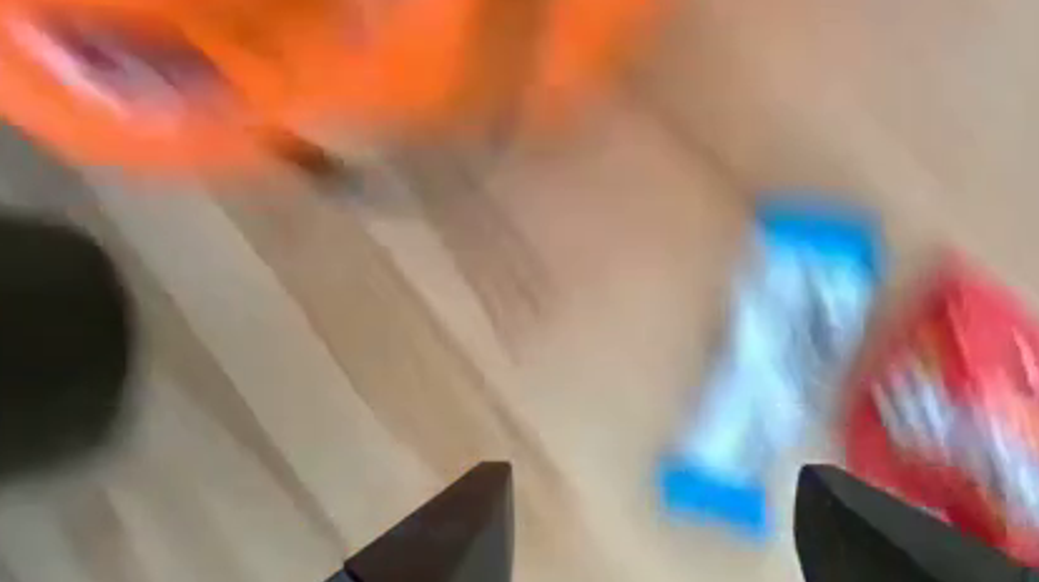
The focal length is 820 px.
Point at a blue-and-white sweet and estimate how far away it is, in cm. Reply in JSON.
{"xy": [769, 365], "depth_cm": 21.9}
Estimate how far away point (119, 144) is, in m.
0.144
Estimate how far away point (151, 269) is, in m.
0.329
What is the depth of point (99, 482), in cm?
35.1
